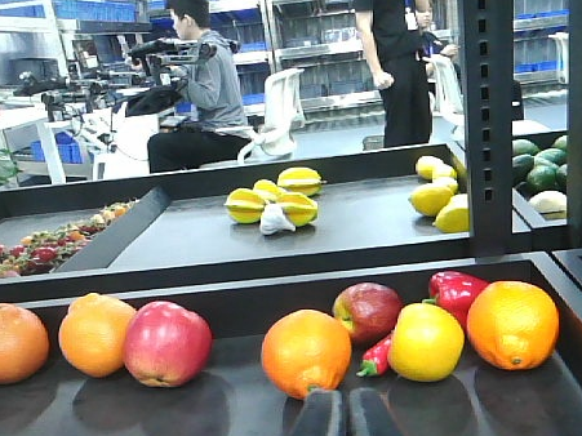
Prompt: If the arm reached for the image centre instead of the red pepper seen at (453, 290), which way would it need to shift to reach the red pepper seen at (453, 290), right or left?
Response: right

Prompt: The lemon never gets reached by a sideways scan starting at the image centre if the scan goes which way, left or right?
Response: left

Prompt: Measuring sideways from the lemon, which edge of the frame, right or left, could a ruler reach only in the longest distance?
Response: left

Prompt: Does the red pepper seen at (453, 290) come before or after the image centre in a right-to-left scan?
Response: before

